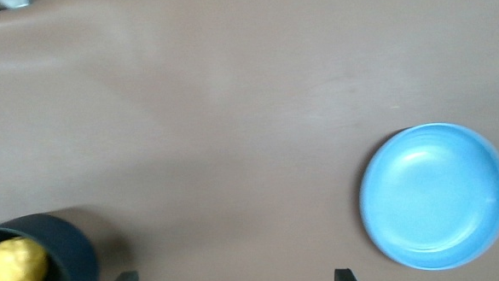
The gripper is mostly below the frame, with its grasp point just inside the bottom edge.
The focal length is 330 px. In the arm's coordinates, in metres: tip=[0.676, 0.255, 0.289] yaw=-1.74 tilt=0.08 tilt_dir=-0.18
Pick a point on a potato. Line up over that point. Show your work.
Potato: at (15, 272)
Going straight down, the gripper lands at: (248, 189)
Gap right in the picture: about -0.282 m
Gap up in the picture: about -0.089 m
Picture right, in the arm's axes = (cos(yaw), sin(yaw)) = (cos(-1.74), sin(-1.74)) = (-0.168, -0.986)
Picture up, in the arm's axes = (-sin(yaw), cos(yaw)) = (0.986, -0.168)
Move = gap right * picture right + gap up * picture up = -0.282 * (-0.168, -0.986) + (-0.089) * (0.986, -0.168) = (-0.040, 0.293) m
Goal = tip + move = (0.676, 0.255) + (-0.040, 0.293) = (0.636, 0.548) m
Distance to move = sqrt((-0.040)^2 + 0.293^2) = 0.296 m
Lined up before the move (within 0.02 m)? 0.296 >= 0.02, so no
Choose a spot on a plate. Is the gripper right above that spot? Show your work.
Plate: at (434, 196)
Going straight down, the gripper lands at: (248, 189)
Gap right in the picture: about 0.255 m
Gap up in the picture: about -0.012 m
Picture right, in the arm's axes = (cos(yaw), sin(yaw)) = (cos(-1.74), sin(-1.74)) = (-0.168, -0.986)
Picture up, in the arm's axes = (-sin(yaw), cos(yaw)) = (0.986, -0.168)
Move = gap right * picture right + gap up * picture up = 0.255 * (-0.168, -0.986) + (-0.012) * (0.986, -0.168) = (-0.055, -0.249) m
Goal = tip + move = (0.676, 0.255) + (-0.055, -0.249) = (0.621, 0.006) m
Distance to move = sqrt((-0.055)^2 + (-0.249)^2) = 0.255 m
Lined up (within 0.02 m)? 0.255 >= 0.02, so no
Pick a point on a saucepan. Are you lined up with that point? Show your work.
Saucepan: at (44, 276)
Going straight down, the gripper lands at: (248, 189)
Gap right in the picture: about -0.270 m
Gap up in the picture: about -0.107 m
Picture right, in the arm's axes = (cos(yaw), sin(yaw)) = (cos(-1.74), sin(-1.74)) = (-0.168, -0.986)
Picture up, in the arm's axes = (-sin(yaw), cos(yaw)) = (0.986, -0.168)
Move = gap right * picture right + gap up * picture up = -0.270 * (-0.168, -0.986) + (-0.107) * (0.986, -0.168) = (-0.060, 0.284) m
Goal = tip + move = (0.676, 0.255) + (-0.060, 0.284) = (0.616, 0.539) m
Distance to move = sqrt((-0.060)^2 + 0.284^2) = 0.290 m
Lined up (within 0.02 m)? 0.290 >= 0.02, so no
